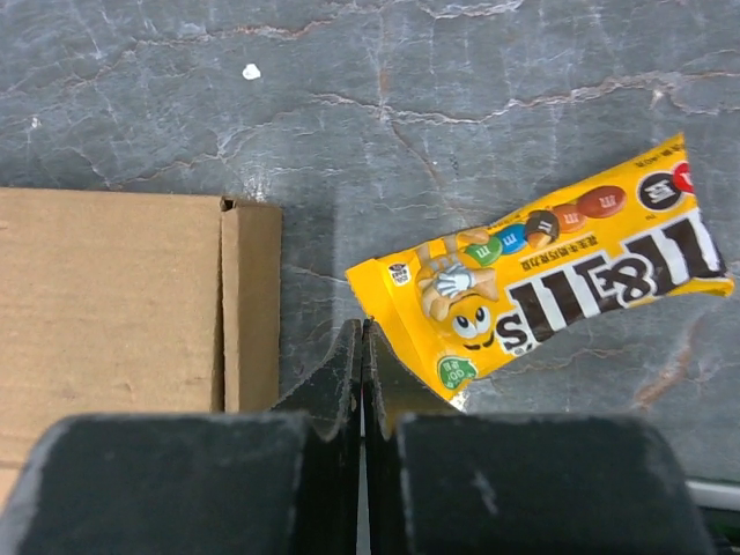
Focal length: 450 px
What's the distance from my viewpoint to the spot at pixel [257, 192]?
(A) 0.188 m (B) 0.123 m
A

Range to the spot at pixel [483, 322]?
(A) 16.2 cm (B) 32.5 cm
A

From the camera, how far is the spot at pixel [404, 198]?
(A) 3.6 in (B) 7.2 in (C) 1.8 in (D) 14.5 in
B

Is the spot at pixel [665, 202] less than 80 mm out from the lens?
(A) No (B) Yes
A

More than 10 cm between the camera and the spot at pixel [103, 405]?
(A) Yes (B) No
A

